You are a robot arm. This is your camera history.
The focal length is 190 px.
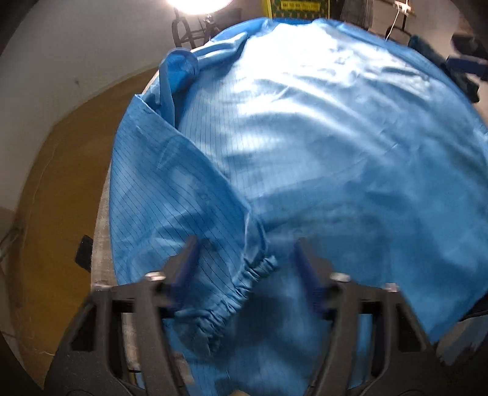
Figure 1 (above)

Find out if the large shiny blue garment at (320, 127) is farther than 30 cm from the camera no
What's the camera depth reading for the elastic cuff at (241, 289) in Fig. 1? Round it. About 11 cm from the camera.
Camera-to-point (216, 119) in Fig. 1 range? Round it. Close to 19 cm.
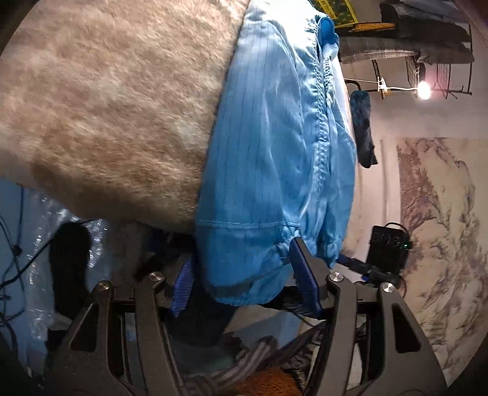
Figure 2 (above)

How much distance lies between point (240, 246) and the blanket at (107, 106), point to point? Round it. About 10 cm, straight-line.
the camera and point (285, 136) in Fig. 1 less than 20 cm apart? yes
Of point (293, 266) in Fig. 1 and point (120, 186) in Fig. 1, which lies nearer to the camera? Going with point (293, 266) in Fig. 1.
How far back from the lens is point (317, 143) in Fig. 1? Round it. 16 cm, roughly.
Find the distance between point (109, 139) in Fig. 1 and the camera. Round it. That's 76 cm.
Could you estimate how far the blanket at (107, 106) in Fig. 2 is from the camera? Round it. 6 cm, roughly.
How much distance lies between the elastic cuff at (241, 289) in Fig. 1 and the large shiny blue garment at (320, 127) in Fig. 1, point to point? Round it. It's about 16 cm.
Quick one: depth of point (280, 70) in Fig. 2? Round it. About 12 cm from the camera.
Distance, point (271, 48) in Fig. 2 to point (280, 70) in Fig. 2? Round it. My estimate is 2 cm.
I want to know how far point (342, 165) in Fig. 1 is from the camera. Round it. Maybe 14 cm.
